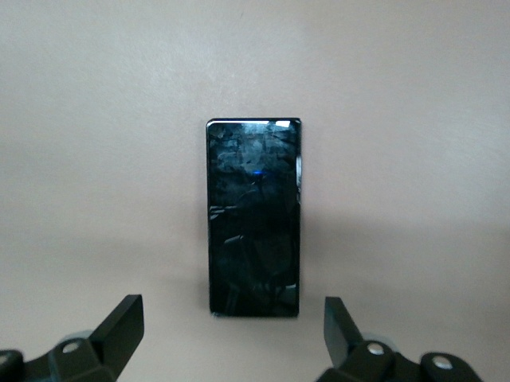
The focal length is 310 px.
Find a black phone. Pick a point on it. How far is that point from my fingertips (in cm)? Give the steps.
Where the fingertips would meet: pixel (236, 304), depth ≈ 16.4 cm
Black phone: pixel (253, 153), depth ≈ 22.5 cm
Ahead = object depth - fingertip depth = 22.5 - 16.4 = 6.1 cm
Right of the fingertips ≈ 0.8 cm
Down from the fingertips ≈ -8.8 cm
Total distance = sqrt(ahead^2 + right^2 + down^2) = sqrt(6.1^2 + 0.8^2 + (-8.8)^2) = 10.7 cm
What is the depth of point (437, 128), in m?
0.241
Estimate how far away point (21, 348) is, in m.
0.260
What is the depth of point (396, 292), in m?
0.257
